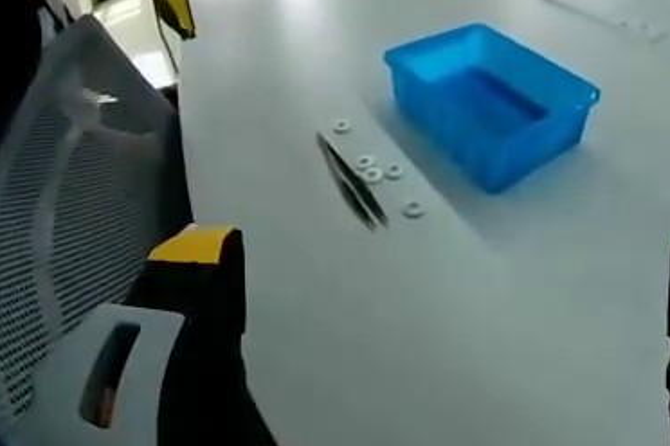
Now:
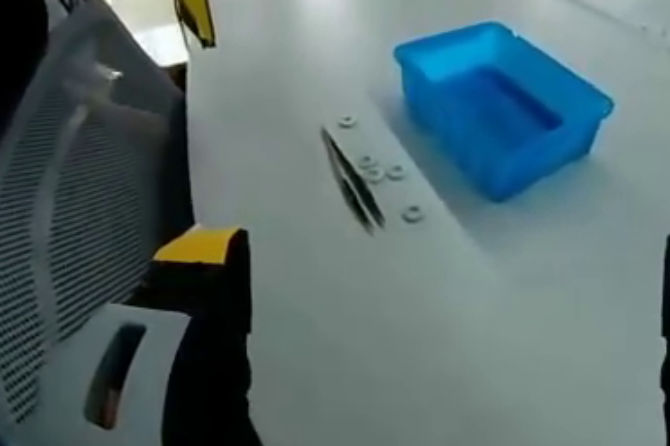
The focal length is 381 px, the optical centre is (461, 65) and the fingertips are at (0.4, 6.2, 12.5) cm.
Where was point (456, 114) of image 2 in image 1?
[449, 112]
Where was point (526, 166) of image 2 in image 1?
[520, 158]
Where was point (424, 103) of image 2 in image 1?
[417, 103]
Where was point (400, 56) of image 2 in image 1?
[391, 60]
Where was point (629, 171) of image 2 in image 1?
[620, 159]
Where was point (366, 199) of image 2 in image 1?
[366, 199]
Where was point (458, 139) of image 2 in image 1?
[452, 135]
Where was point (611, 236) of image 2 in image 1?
[607, 221]
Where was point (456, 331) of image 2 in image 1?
[463, 320]
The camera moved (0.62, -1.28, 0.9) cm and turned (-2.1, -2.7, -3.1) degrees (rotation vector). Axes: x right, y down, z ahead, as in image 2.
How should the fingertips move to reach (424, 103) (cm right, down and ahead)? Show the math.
Match in image 1: (417, 103)
Lens distortion: small
With the camera's turn undone = (417, 103) rotated by (2.1, 2.7, 3.1) degrees = (434, 87)
Parallax in y = 87 - 103 = -16 px
Pixels from centre = 87 - 65 = 22 px
Depth = (focal length * move down - pixels from centre * move ahead) / parallax = (381 * (-1.28) - 22 * 0.9) / (-16) = (-487.68 - 19.8) / (-16) = -507.48 / (-16) = 31.7 cm
Right of the camera = (x - centre x) * depth / focal length = (424 - 461) * 31.7 / 381 = -3.1 cm
Down from the camera = (y - centre y) * depth / focal length = (103 - 65) * 31.7 / 381 = 3.2 cm
Offset = (right, down, depth) - fingertips = (-3.1, 3.2, 31.7) - (0.4, 6.2, 12.5) = (-3.5, -3.0, 19.2) cm
Between the fingers? no
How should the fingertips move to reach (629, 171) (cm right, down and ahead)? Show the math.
Match in image 1: (620, 159)
Lens distortion: too large to triangulate
Estimated depth ~ 29.3 cm
Right of the camera ~ 14.3 cm
Down from the camera ~ 9.1 cm
Offset = (right, down, depth) - fingertips = (14.3, 9.1, 29.3) - (0.4, 6.2, 12.5) = (13.9, 2.9, 16.8) cm
Between the fingers? no
